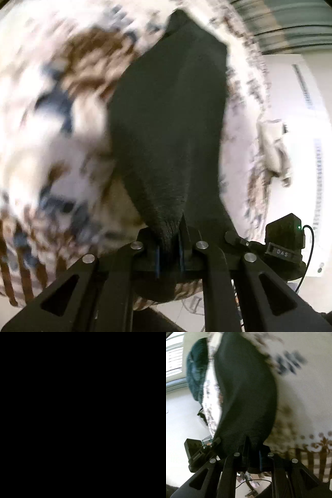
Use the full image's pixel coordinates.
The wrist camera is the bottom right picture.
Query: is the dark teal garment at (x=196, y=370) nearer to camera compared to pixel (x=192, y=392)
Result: yep
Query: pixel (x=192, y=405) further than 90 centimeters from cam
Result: yep
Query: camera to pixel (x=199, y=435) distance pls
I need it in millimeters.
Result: 1758 millimeters
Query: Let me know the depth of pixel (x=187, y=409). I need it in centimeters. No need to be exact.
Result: 178 centimeters
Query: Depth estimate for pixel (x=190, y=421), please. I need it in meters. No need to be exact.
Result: 1.74 meters
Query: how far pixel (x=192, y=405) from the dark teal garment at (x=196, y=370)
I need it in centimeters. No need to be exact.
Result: 178 centimeters
